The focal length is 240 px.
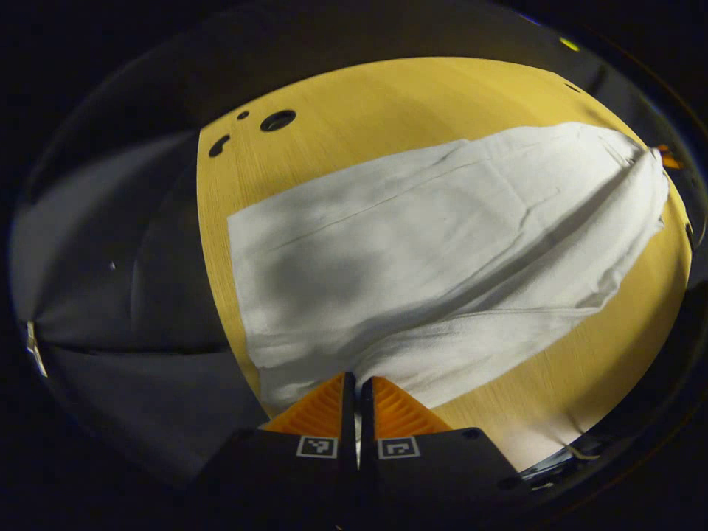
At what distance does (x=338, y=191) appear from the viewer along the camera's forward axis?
19.5cm

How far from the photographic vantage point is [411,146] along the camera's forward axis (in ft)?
0.65

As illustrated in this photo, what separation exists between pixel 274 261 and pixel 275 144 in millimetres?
161

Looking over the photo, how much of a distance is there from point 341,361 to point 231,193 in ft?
0.71

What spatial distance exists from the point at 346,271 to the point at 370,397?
103 millimetres

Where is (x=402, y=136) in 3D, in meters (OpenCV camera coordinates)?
(0.048, -0.148, 0.202)

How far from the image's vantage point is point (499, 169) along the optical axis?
17.4 centimetres

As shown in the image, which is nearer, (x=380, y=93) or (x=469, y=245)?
(x=469, y=245)

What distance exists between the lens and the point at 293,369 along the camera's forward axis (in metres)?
0.16

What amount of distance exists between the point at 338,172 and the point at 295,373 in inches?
7.69

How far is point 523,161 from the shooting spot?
0.17m

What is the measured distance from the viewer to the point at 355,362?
14.8 centimetres

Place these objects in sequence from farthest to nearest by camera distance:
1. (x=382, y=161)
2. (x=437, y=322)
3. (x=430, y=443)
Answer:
(x=382, y=161) > (x=437, y=322) > (x=430, y=443)

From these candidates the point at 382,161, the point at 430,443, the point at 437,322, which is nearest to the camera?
the point at 430,443

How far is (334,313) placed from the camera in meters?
0.17

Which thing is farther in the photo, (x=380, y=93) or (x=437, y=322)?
(x=380, y=93)

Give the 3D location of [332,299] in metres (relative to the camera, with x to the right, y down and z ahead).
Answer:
(-0.016, 0.029, 0.172)

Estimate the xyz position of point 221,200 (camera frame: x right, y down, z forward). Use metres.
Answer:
(-0.144, -0.080, 0.219)

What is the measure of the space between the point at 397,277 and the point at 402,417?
0.11 meters

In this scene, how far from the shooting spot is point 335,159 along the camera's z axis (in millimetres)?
206

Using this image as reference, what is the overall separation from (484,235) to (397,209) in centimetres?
7.4

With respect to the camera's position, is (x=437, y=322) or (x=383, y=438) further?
(x=437, y=322)

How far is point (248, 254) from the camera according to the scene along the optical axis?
0.19 metres
